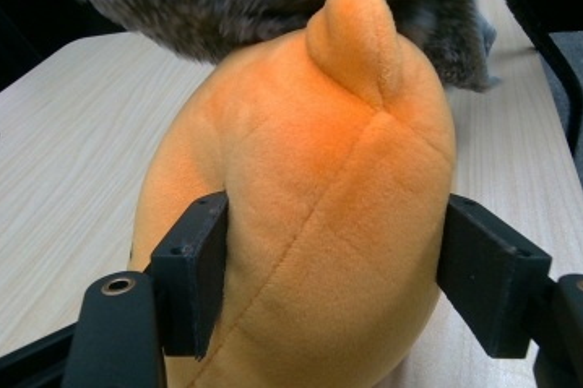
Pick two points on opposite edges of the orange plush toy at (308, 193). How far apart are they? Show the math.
Real span: about 8.5 cm
Edges: (142, 193), (449, 193)
Apparent span = 449 - 142 = 307 px
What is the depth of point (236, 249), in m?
0.083
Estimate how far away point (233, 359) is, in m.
0.083
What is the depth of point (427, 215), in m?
0.083
